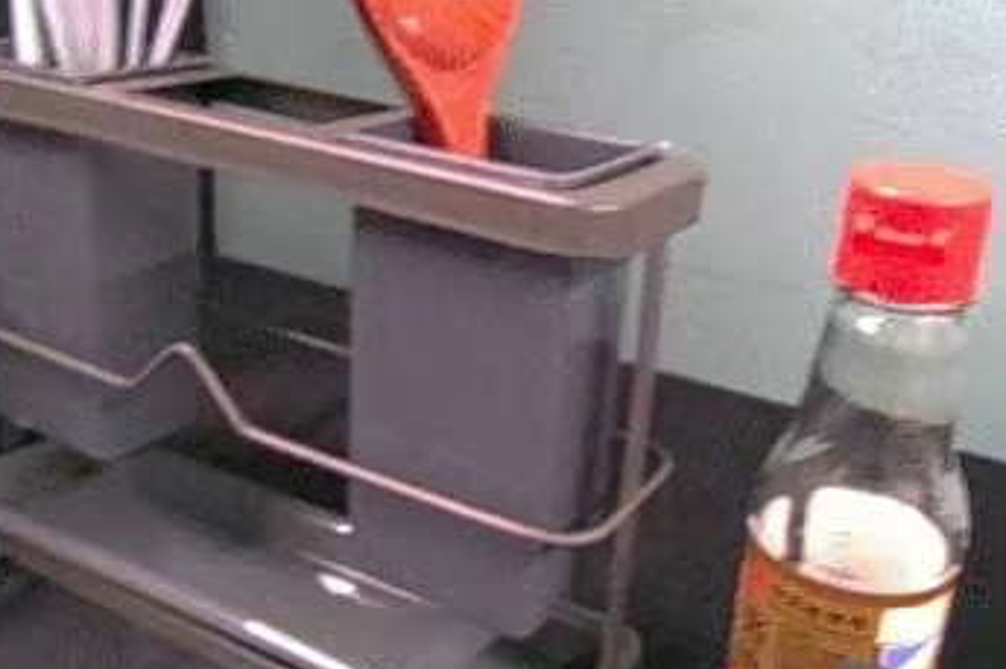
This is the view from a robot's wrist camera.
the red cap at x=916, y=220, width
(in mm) 27 mm
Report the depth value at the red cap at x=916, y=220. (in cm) 22.5 cm
